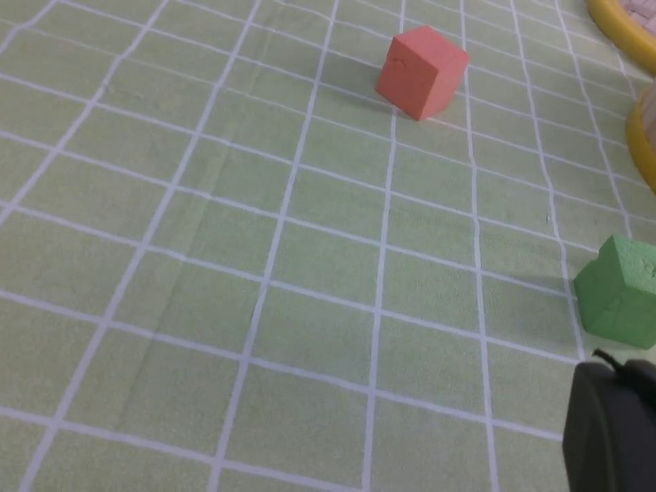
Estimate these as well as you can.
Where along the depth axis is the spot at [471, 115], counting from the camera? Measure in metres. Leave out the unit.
0.383
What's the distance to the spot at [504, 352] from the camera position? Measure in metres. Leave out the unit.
0.259
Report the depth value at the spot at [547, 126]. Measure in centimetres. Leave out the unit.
39.8
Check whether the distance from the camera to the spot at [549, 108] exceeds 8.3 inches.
yes
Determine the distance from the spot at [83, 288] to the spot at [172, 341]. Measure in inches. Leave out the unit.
1.5
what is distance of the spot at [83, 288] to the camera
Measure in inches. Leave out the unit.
9.0
